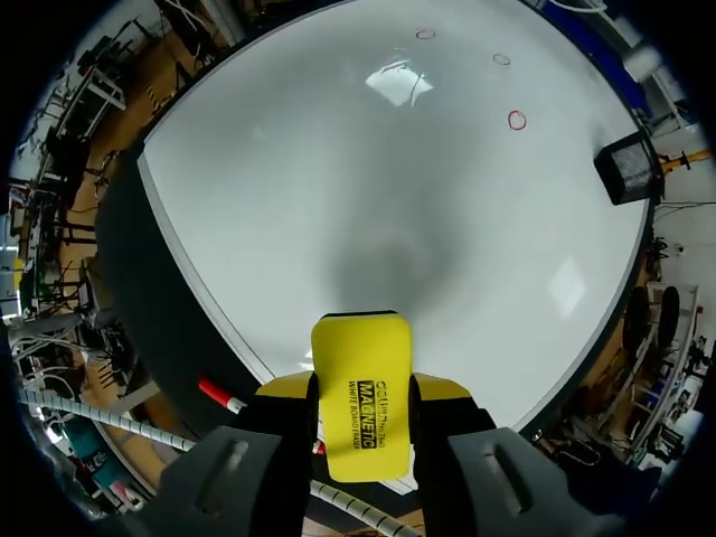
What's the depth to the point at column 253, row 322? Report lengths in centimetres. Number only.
18
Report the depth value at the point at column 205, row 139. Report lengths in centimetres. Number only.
18
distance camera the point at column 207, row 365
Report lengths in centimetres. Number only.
19
